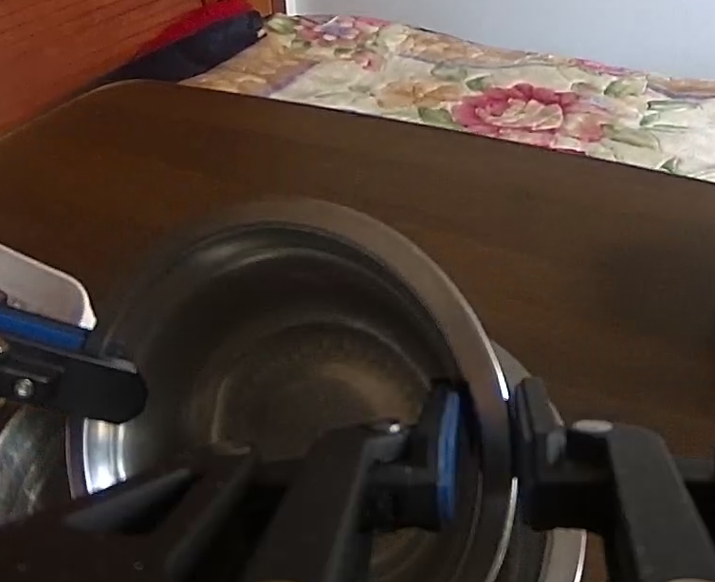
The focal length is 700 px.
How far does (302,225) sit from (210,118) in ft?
1.288

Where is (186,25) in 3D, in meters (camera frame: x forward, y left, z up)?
(1.301, 0.359, 0.516)

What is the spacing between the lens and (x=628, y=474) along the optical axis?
7.7 centimetres

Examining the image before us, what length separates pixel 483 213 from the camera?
377 mm

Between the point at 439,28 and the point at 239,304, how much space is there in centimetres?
220.8

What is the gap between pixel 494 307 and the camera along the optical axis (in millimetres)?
312

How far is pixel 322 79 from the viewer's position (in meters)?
1.260

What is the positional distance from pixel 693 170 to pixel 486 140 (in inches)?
25.86

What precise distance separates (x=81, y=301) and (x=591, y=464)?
24.9cm

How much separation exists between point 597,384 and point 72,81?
1135mm

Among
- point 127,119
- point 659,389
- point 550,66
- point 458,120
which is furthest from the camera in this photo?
point 550,66

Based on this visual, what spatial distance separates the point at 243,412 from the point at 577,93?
116.6 cm

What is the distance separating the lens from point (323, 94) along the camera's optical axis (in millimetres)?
1207

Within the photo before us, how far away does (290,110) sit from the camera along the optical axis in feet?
1.697

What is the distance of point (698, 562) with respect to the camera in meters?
0.058

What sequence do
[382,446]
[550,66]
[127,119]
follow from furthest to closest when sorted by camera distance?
[550,66] → [127,119] → [382,446]

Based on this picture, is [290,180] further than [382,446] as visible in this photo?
Yes

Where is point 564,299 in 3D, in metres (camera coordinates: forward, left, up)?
(0.312, -0.095, -0.004)

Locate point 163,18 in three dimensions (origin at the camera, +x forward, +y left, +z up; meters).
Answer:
(1.281, 0.403, 0.523)

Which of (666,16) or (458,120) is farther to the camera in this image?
(666,16)

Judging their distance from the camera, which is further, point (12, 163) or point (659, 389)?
point (12, 163)

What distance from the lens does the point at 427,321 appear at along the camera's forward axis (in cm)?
14.6

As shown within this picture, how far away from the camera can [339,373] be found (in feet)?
0.562
